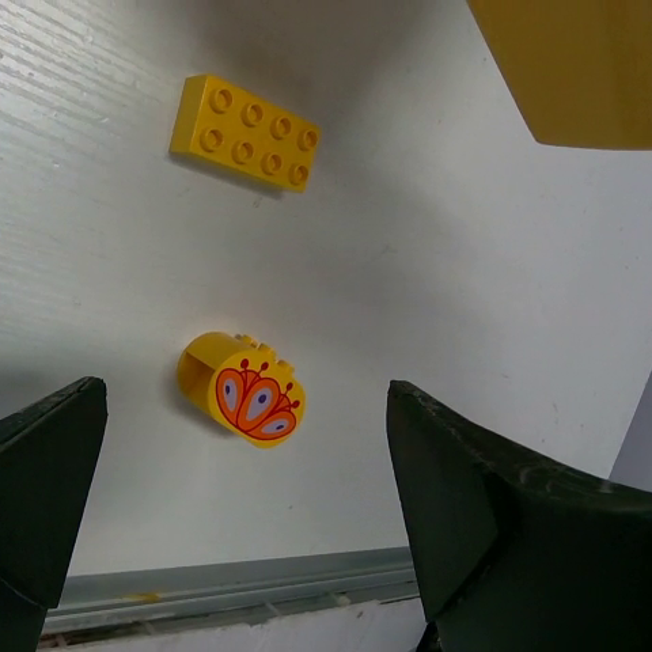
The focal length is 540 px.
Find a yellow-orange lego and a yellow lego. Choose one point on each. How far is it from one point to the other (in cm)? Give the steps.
Yellow-orange lego: at (232, 376), depth ≈ 24.3 cm
Yellow lego: at (226, 128), depth ≈ 22.1 cm
Difference across the image ≈ 10.5 cm
Depth difference = 24.3 - 22.1 = 2.2 cm
Straight-line distance = √(difference across the image² + depth difference²) = √(10.5² + 2.2²) = 10.7 cm
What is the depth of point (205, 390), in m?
0.241
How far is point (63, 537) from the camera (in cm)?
12.0
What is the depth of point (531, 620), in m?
0.071
